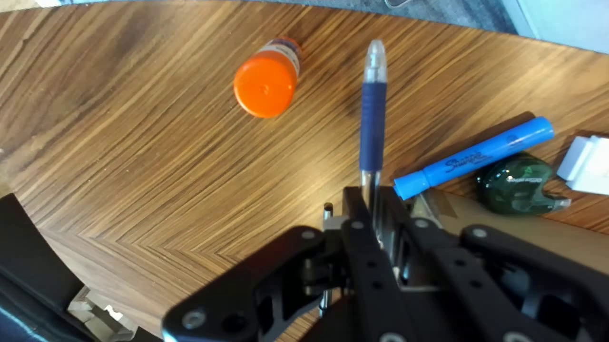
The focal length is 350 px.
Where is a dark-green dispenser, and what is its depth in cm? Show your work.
Position in the image: (514, 183)
Edges: (509, 156), (529, 215)
Size in pixels = sqrt((529 - 509)^2 + (215 - 156)^2) = 62 px
Real size ≈ 5.1 cm
Depth = focal length * real size / size in pixels = 350 * 5.1 / 62 = 28.8 cm
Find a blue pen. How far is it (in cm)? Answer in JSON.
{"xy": [373, 126], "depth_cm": 16.2}
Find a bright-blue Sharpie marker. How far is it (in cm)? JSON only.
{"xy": [473, 158], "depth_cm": 26.0}
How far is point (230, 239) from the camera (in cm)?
31.6
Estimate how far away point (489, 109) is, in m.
0.260
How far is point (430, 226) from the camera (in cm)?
12.7
